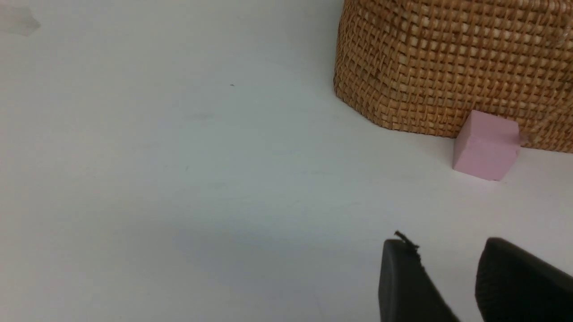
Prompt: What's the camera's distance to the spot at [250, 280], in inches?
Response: 8.8

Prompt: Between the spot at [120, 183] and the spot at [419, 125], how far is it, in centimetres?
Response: 22.5

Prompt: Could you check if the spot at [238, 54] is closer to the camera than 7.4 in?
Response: No.

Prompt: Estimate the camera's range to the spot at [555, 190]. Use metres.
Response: 0.302

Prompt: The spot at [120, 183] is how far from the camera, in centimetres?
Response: 26.0

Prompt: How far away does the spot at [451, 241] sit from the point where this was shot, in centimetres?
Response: 25.7

